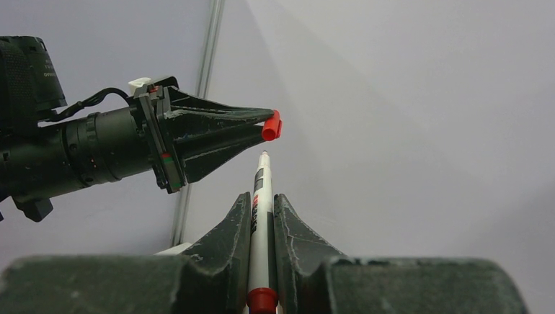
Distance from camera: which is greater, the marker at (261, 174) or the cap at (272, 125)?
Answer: The cap
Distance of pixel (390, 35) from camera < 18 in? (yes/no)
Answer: No
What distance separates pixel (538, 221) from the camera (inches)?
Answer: 25.4 in
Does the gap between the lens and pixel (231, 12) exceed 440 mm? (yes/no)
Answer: Yes
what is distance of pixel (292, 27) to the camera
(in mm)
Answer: 867 mm
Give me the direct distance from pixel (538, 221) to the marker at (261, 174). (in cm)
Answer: 72.7 cm
